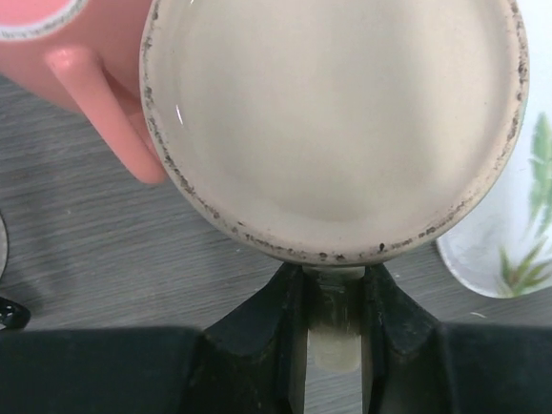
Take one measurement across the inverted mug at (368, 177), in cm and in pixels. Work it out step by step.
Real size ≈ 6.0 cm
Endpoints: (171, 177), (497, 177)
Size in pixels = 497 − 171 = 326 px
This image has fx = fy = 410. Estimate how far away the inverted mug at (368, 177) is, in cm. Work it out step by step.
Depth = focal length × real size ÷ size in pixels = 410 × 6.0 ÷ 326 = 7.5 cm
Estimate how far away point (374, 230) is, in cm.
7.6
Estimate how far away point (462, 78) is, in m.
0.08
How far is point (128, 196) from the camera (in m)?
0.23
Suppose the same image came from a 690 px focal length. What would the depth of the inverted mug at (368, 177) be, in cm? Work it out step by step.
Depth = focal length × real size ÷ size in pixels = 690 × 6.0 ÷ 326 = 12.7 cm
